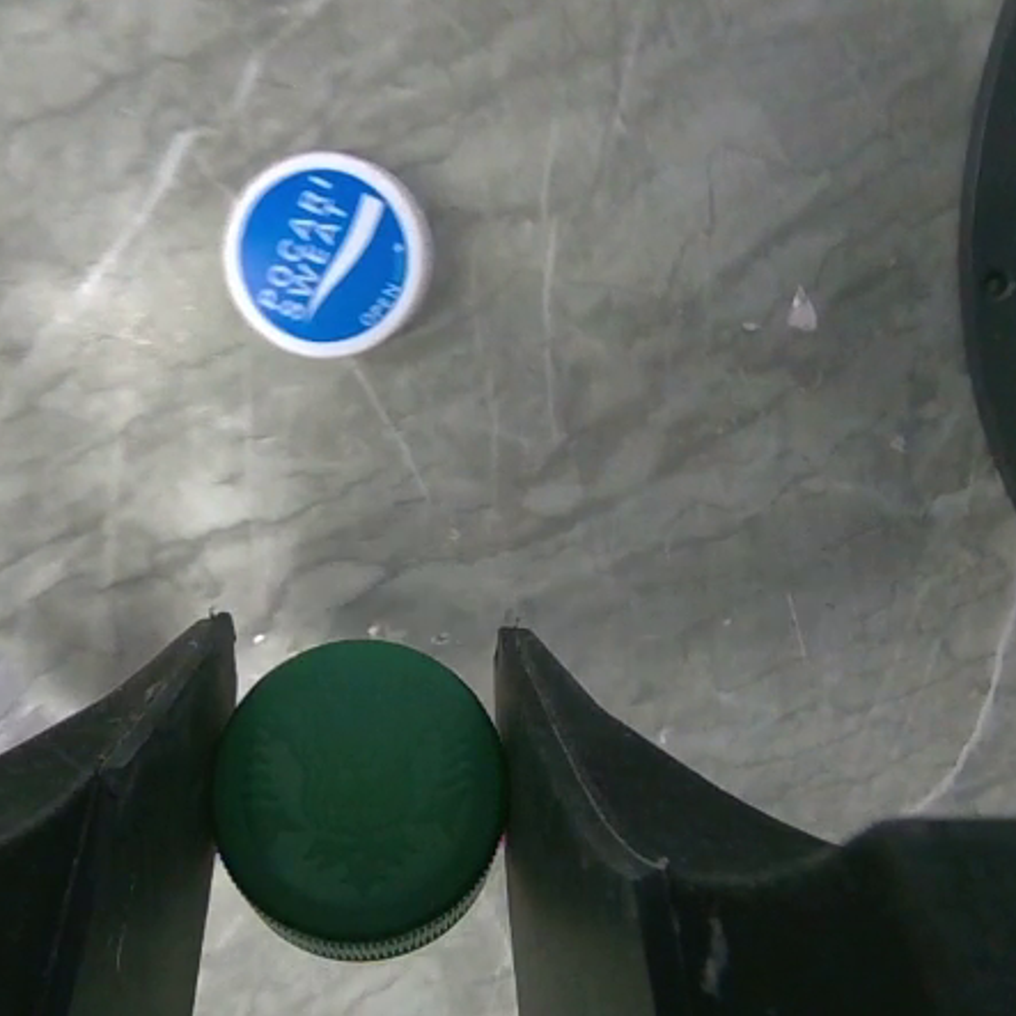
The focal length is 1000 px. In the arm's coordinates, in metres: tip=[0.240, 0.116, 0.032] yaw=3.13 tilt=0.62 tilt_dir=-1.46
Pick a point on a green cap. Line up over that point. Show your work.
Green cap: at (361, 771)
Going straight down, the gripper lands at: (365, 645)
Error right in the image ~ 0.002 m
Error up in the image ~ -0.008 m
Image right, in the arm's axes = (cos(yaw), sin(yaw)) = (cos(3.13), sin(3.13)) = (-1.000, 0.012)
Image up, in the arm's axes = (-sin(yaw), cos(yaw)) = (-0.012, -1.000)
Move = error right * image right + error up * image up = 0.002 * (-1.000, 0.012) + (-0.008) * (-0.012, -1.000) = (-0.002, 0.008) m
Target = tip + move = (0.240, 0.116) + (-0.002, 0.008) = (0.238, 0.124) m
Distance to move = sqrt((-0.002)**2 + 0.008**2) = 0.008 m
Lined up before moving (within 0.02 m)? 0.008 < 0.02, so yes
